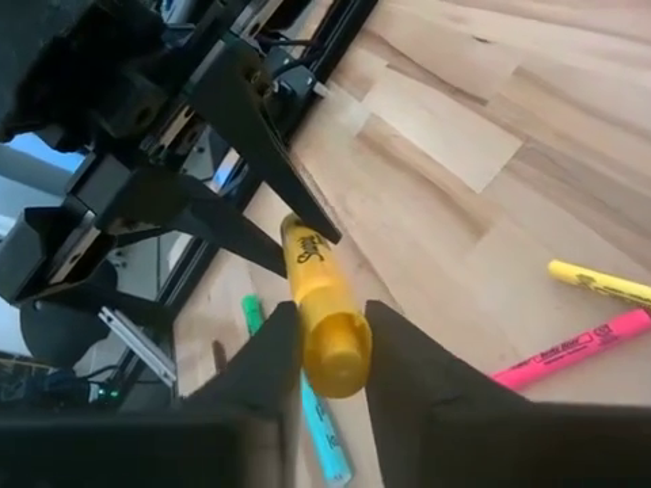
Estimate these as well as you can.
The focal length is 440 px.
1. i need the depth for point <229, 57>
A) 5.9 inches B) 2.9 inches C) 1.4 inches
A) 5.9 inches
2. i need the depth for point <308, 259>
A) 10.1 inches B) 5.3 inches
B) 5.3 inches
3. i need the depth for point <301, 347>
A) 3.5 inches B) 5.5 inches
A) 3.5 inches
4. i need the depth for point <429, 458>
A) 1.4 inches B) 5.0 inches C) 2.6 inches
C) 2.6 inches
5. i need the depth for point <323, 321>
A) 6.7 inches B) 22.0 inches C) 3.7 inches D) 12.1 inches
C) 3.7 inches
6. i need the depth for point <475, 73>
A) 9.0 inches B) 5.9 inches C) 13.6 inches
C) 13.6 inches
